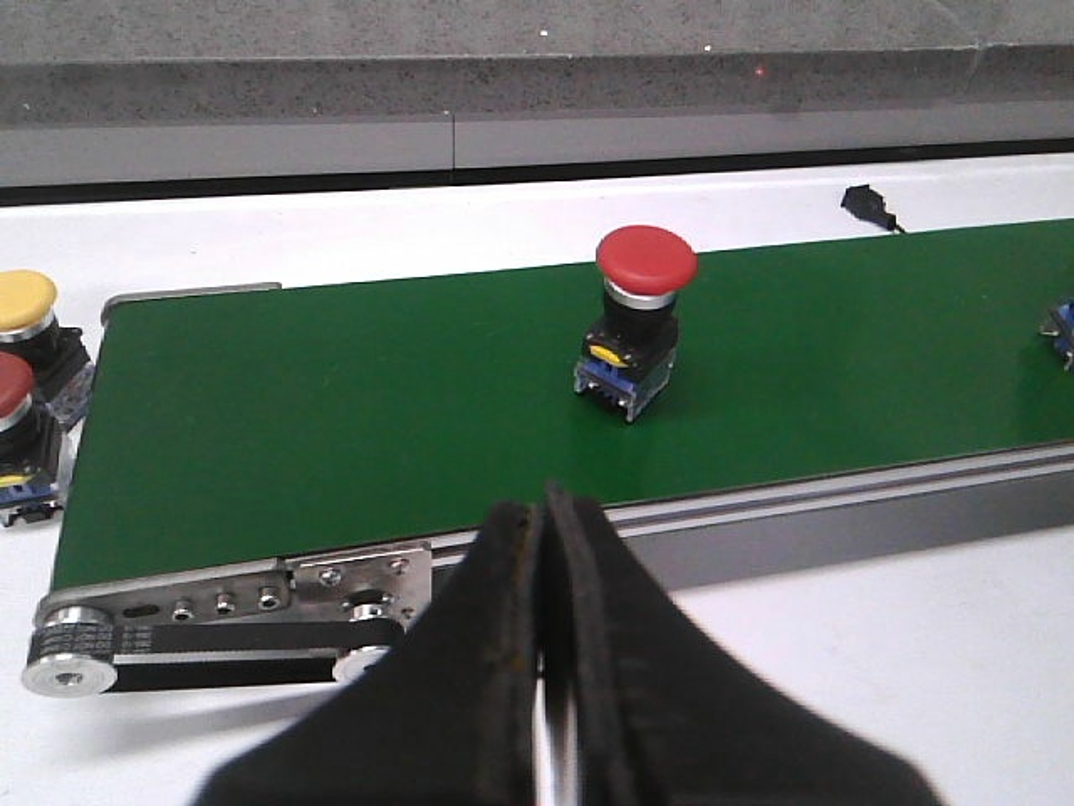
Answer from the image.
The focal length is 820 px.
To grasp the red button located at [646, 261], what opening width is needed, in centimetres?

About 3.7 centimetres.

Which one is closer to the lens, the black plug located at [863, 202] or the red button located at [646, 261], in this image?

The red button is closer.

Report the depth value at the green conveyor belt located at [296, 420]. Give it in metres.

0.340 metres.

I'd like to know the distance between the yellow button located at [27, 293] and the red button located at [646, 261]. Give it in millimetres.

I'd say 279 millimetres.

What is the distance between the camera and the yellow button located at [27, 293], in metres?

Roughly 0.376 metres from the viewpoint.

